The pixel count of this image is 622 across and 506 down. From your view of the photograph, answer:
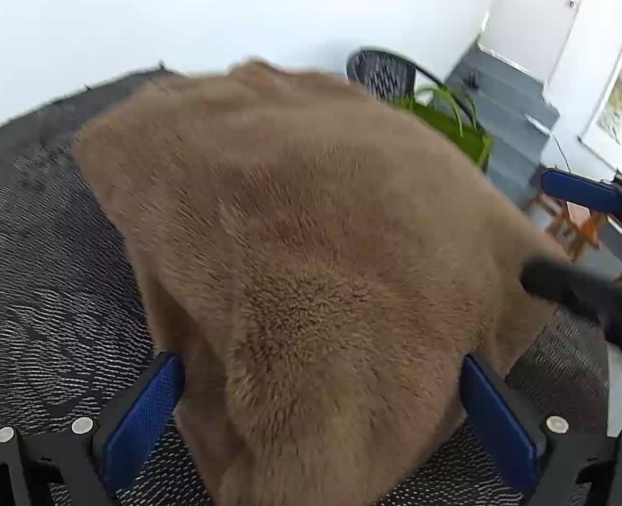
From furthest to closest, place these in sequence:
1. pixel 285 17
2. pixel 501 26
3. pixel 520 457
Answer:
pixel 501 26 → pixel 285 17 → pixel 520 457

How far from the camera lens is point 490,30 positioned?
5.590 ft

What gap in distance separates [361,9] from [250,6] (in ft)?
1.340

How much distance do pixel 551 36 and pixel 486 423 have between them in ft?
8.793

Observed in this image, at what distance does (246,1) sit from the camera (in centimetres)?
48.2

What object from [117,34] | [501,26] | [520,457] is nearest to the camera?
[520,457]

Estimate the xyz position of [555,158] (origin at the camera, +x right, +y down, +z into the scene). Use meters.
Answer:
(1.935, -0.768, 1.953)

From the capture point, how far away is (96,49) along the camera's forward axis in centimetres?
33.0

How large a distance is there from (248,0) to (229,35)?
83 millimetres

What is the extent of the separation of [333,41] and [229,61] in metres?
0.348

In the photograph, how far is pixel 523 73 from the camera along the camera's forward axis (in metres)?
1.767

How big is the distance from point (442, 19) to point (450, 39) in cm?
24.9

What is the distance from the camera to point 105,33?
1.065 ft

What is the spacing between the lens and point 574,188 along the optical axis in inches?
6.56

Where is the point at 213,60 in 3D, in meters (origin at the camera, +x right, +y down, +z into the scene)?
(-0.190, -0.371, 0.527)

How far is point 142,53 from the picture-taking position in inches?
15.77

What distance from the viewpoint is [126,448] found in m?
0.061

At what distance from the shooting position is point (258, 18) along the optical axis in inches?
20.92

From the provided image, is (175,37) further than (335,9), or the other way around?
(335,9)

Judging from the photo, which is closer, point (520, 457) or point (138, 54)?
point (520, 457)

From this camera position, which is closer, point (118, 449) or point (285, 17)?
point (118, 449)

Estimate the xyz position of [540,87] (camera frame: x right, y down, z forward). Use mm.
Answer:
(1701, -1252, 1734)

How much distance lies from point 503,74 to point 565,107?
1.842ft
